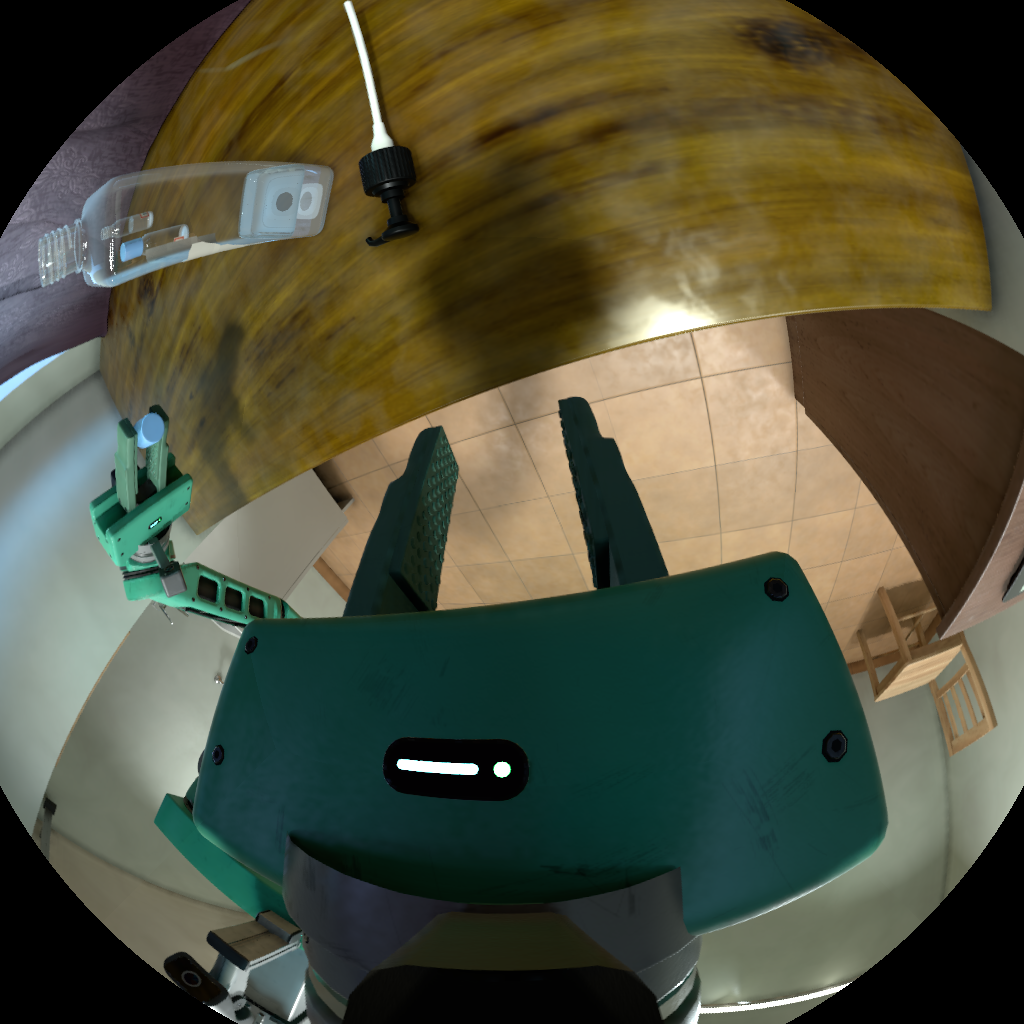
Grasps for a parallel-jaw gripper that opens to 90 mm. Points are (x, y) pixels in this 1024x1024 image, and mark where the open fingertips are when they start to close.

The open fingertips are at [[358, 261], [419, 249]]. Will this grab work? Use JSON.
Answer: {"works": false, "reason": "slips"}

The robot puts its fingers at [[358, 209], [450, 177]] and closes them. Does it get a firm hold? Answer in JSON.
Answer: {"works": true}

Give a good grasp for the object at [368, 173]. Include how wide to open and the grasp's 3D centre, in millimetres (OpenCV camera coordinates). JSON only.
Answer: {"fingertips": [[369, 206], [435, 186]], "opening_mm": 54, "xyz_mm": [-75, -212, 158]}

